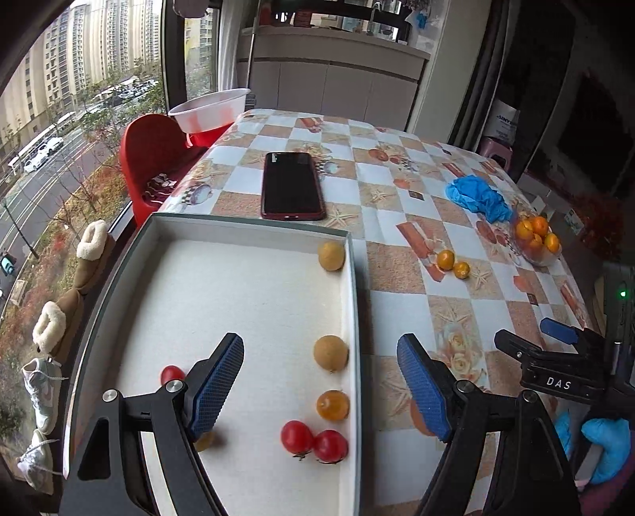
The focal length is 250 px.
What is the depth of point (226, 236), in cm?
23.5
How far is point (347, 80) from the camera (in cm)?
116.0
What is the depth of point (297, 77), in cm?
115.4
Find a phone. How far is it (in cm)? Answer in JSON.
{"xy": [292, 194], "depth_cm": 30.2}
